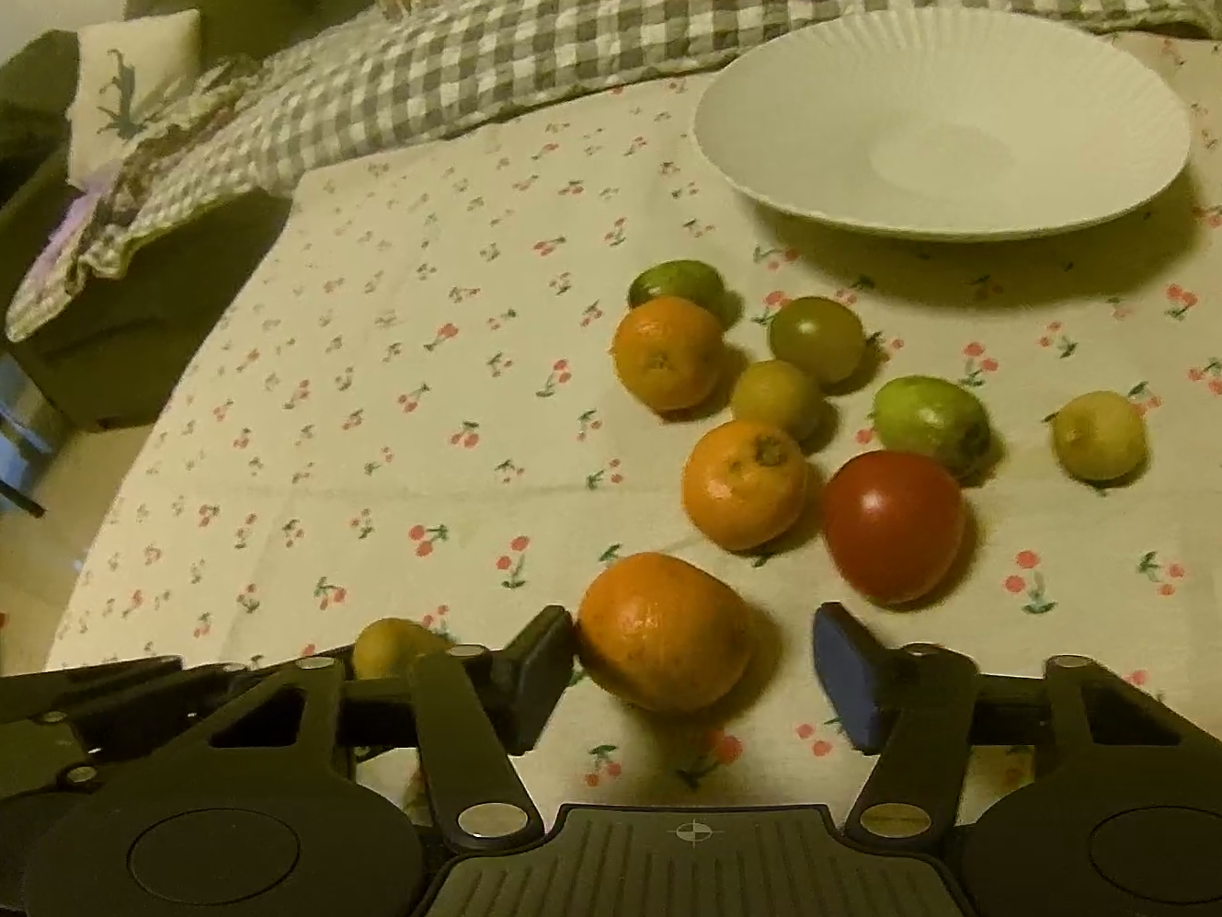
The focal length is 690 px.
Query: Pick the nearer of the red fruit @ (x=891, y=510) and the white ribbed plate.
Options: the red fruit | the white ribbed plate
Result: the red fruit
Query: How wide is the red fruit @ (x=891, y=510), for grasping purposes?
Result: 36 mm
